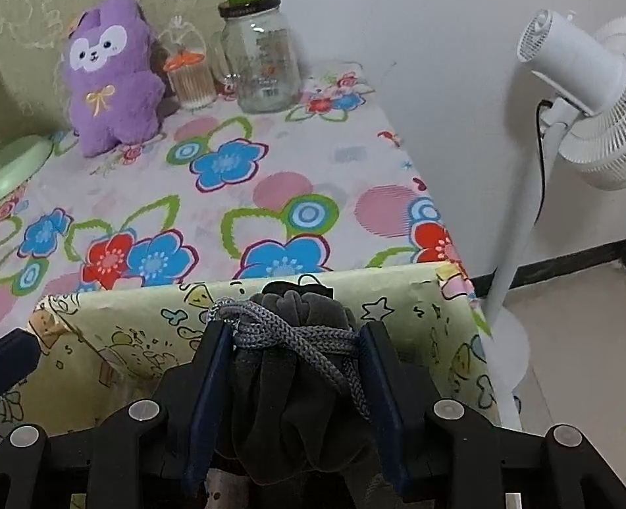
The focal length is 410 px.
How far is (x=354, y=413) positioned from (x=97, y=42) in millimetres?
543

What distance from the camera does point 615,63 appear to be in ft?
1.332

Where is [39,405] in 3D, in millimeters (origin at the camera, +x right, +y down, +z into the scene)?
(-126, 73, 149)

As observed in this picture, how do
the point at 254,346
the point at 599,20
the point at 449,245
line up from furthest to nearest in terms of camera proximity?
the point at 599,20 → the point at 449,245 → the point at 254,346

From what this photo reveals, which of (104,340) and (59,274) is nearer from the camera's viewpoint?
(104,340)

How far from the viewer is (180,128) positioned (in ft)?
1.602

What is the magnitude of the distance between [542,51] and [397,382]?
1.733ft

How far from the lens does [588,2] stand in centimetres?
49.6

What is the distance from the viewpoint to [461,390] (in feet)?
0.420

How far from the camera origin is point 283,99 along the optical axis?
1.508 ft

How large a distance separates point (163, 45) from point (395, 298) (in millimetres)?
550

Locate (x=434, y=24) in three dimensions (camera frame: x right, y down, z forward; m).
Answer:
(0.195, -0.354, 0.540)

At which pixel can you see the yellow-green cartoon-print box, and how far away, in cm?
(140, 333), 17.7 cm

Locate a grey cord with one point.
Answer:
(291, 340)

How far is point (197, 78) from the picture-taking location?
49.2 centimetres

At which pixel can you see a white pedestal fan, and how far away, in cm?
[607,89], 42.3 cm

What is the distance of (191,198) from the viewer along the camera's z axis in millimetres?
378

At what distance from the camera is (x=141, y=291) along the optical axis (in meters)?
0.166

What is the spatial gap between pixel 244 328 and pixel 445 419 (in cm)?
6.0

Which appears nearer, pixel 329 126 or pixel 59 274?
pixel 59 274
